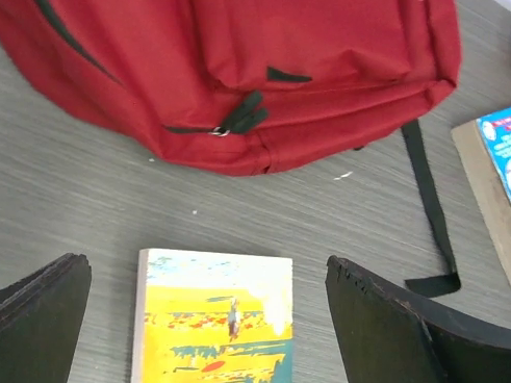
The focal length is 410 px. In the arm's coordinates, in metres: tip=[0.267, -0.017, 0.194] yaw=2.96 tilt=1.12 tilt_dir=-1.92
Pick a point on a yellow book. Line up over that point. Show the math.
Yellow book: at (215, 356)
Spot straight below the gripper: (133, 282)
Offset right in the image ~ 0.059 m
Offset up in the image ~ -0.052 m
Image right, in the arm's axes = (cos(yaw), sin(yaw)) = (cos(2.96), sin(2.96)) = (-0.984, 0.181)
Image up, in the arm's axes = (-sin(yaw), cos(yaw)) = (-0.181, -0.984)
Move = offset right * image right + offset up * image up = 0.059 * (-0.984, 0.181) + (-0.052) * (-0.181, -0.984) = (-0.049, 0.062) m
Goal = tip + move = (0.267, -0.017) + (-0.049, 0.062) = (0.218, 0.045) m
Distance to move = sqrt((-0.049)**2 + 0.062**2) = 0.079 m
Lined up already (within 0.02 m)? 0.079 >= 0.02, so no
